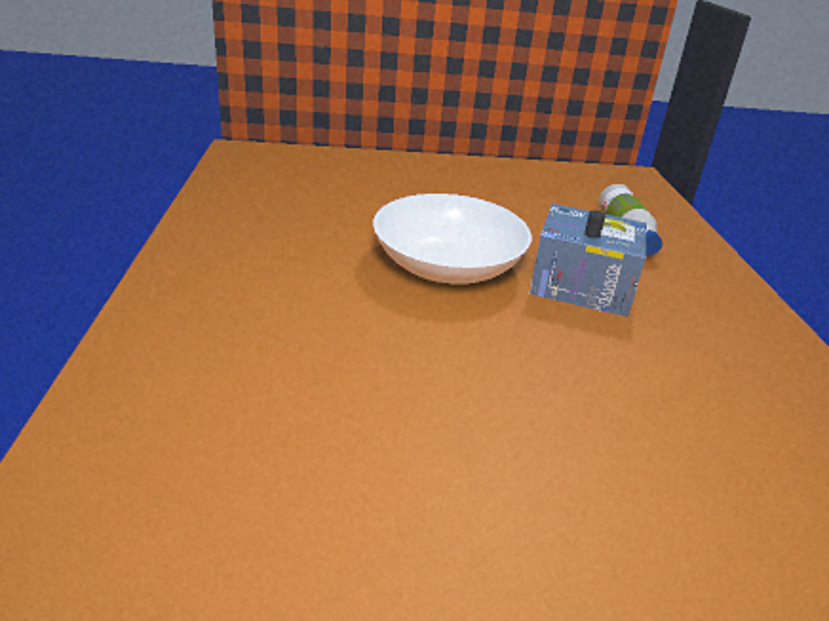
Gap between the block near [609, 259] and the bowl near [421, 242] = 1.1 cm
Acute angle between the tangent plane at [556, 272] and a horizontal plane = 90 degrees
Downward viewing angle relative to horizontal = 35 degrees
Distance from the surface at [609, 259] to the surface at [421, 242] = 23.5 cm
